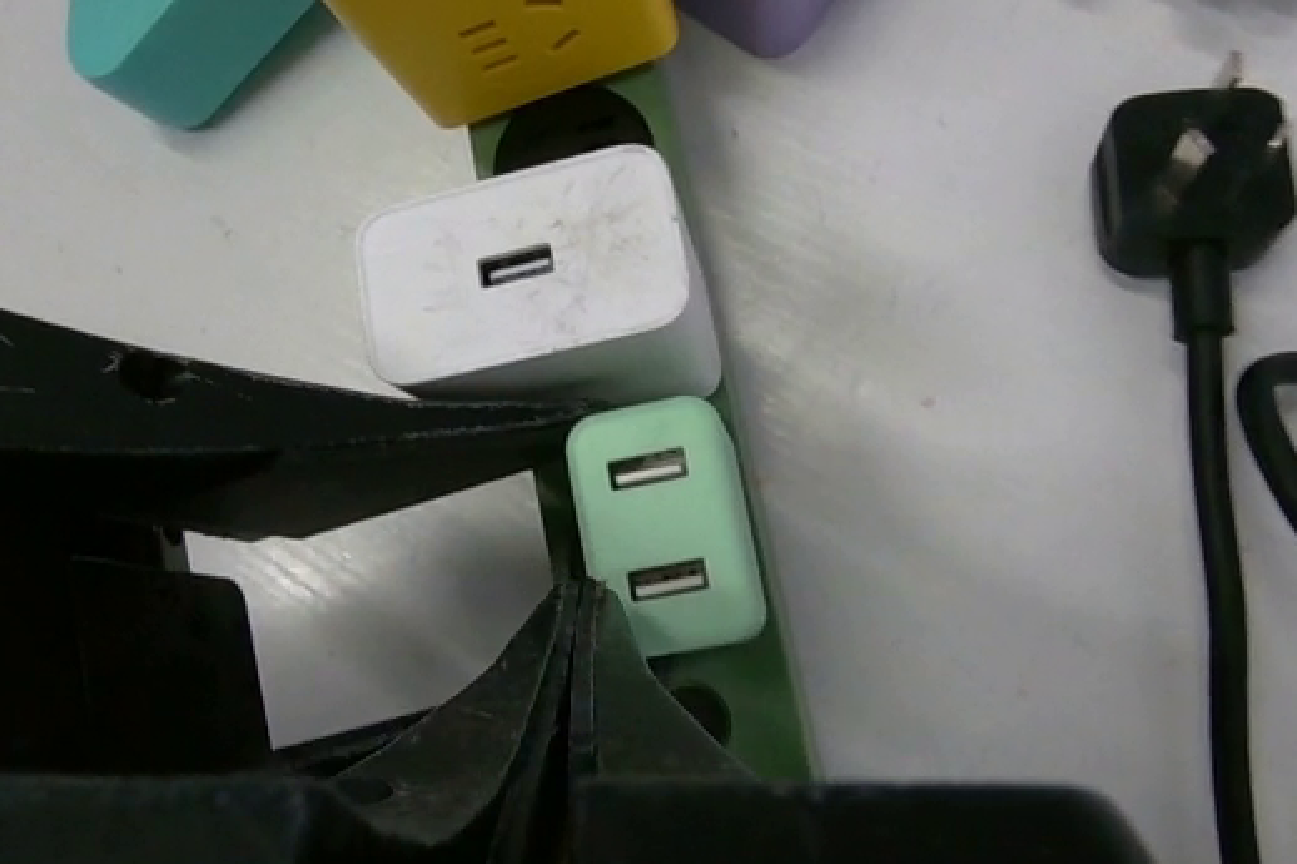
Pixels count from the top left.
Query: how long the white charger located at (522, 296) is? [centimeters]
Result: 5.5 cm.
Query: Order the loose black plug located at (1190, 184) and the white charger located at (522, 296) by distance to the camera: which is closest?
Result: The white charger.
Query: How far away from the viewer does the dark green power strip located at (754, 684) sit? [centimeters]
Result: 20.0 cm.
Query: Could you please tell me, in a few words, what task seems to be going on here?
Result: Plugging in or unplugging a charger
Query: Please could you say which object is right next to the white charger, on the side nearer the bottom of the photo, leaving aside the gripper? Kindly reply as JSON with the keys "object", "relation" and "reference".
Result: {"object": "mint-green USB charger", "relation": "next to", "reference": "white charger"}
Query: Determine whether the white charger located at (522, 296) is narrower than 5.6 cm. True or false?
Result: True.
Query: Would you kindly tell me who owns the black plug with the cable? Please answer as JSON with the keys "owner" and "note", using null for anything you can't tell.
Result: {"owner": null, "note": "The photo doesn't show who owns the black plug, so I can't tell."}
